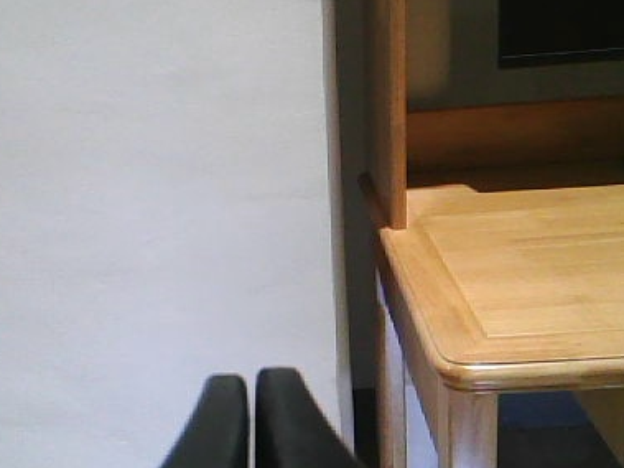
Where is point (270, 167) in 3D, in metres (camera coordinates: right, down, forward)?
(-0.042, -0.068, 0.838)

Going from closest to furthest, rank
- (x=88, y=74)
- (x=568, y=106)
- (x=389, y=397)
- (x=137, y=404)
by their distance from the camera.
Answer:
1. (x=88, y=74)
2. (x=389, y=397)
3. (x=137, y=404)
4. (x=568, y=106)

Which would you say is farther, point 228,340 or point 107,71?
point 228,340

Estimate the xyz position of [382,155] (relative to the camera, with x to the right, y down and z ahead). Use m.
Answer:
(0.076, -0.085, 0.892)

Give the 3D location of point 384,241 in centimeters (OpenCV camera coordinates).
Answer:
(7.4, 0.8, 85.0)

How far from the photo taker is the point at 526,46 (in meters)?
0.902

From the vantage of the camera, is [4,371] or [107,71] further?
[4,371]

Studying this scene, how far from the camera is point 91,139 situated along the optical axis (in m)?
0.817

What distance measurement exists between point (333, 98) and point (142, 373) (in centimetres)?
37.4

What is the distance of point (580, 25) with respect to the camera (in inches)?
35.28

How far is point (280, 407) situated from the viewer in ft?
0.345

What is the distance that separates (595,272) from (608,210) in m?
0.179

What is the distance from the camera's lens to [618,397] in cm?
64.4

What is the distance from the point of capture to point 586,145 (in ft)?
3.541

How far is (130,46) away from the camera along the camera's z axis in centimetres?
78.9

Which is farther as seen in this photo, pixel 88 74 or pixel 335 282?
pixel 335 282

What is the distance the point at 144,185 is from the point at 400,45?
29.7 cm

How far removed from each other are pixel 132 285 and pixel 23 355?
15.1 centimetres

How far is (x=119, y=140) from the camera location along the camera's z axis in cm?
82.0

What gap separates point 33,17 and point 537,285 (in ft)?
1.731

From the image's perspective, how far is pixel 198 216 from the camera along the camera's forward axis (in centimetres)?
85.2

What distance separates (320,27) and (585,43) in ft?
1.000

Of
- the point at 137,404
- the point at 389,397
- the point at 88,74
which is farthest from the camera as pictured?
the point at 137,404
